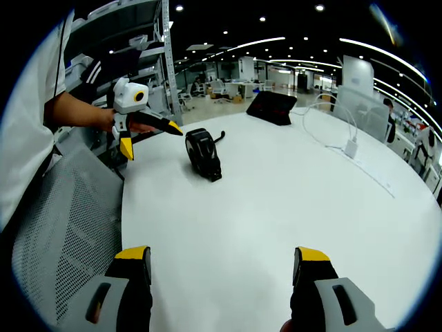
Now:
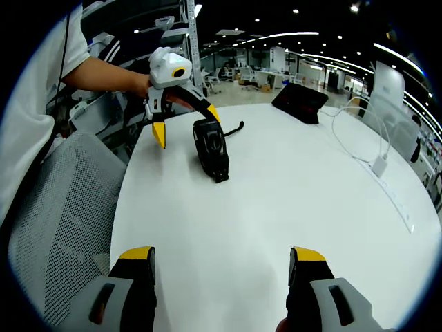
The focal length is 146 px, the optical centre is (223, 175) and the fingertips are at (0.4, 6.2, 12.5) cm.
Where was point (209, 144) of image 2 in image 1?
[203, 149]
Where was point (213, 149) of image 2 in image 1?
[208, 152]
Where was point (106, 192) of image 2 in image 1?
[108, 206]
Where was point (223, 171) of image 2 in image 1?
[216, 171]
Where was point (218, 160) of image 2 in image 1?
[211, 163]
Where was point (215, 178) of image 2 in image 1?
[211, 177]
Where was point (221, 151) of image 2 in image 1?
[212, 155]
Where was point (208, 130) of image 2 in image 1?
[200, 138]
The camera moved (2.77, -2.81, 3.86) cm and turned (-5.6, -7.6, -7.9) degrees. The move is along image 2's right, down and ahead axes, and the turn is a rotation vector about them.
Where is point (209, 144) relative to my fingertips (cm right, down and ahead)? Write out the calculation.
In image 1: (203, 149)
Lens distortion: small
Corrected for the turn = (203, 149) rotated by (5.6, 7.6, 7.9) degrees = (227, 133)
Parallax in x = 227 - 209 = 18 px
Pixels from centre = 227 - 223 = 4 px
Depth = (focal length * move right - pixels from centre * move ahead) / parallax = (146 * 2.77 - 4 * 3.86) / 18 = (404.42 - 15.44) / 18 = 388.98 / 18 = 21.6 cm
Right of the camera = (x - centre x) * depth / focal length = (209 - 223) * 21.6 / 146 = -2.1 cm
Down from the camera = (y - centre y) * depth / focal length = (144 - 175) * 21.6 / 146 = -4.6 cm
Offset = (right, down, depth) - fingertips = (-2.1, -4.6, 21.6) - (0.4, 6.2, 12.5) = (-2.5, -10.8, 9.1) cm
Would closing now pinch that exact spot? no
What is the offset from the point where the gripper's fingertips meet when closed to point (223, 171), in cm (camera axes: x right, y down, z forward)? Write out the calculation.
In image 1: (216, 171)
Lens distortion: small
Corrected for the turn = (216, 171) rotated by (5.6, 7.6, 7.9) degrees = (237, 157)
Parallax in x = 237 - 223 = 14 px
Pixels from centre = 237 - 223 = 14 px
Depth = (focal length * move right - pixels from centre * move ahead) / parallax = (146 * 2.77 - 14 * 3.86) / 14 = (404.42 - 54.04) / 14 = 350.38 / 14 = 25.0 cm
Right of the camera = (x - centre x) * depth / focal length = (223 - 223) * 25.0 / 146 = 0.0 cm
Down from the camera = (y - centre y) * depth / focal length = (171 - 175) * 25.0 / 146 = -0.7 cm
Offset = (right, down, depth) - fingertips = (0.0, -0.7, 25.0) - (0.4, 6.2, 12.5) = (-0.4, -6.9, 12.5) cm
Would closing now pinch that exact spot? no
